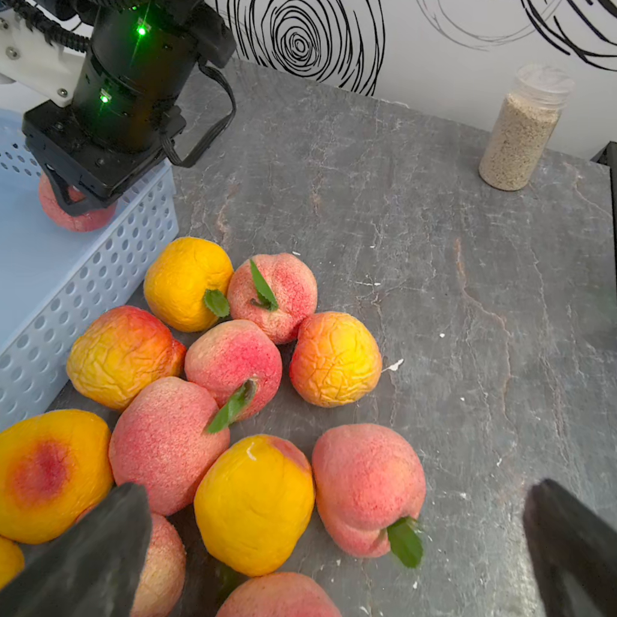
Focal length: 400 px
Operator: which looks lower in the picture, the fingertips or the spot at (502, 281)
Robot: The fingertips.
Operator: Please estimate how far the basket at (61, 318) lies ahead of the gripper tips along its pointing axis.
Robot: 16.4 centimetres.
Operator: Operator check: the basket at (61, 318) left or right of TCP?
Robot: Left.
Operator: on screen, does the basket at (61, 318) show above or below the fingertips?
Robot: Above.
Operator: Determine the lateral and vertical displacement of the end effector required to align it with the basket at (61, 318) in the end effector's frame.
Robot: 18.2 centimetres left / 6.0 centimetres down.
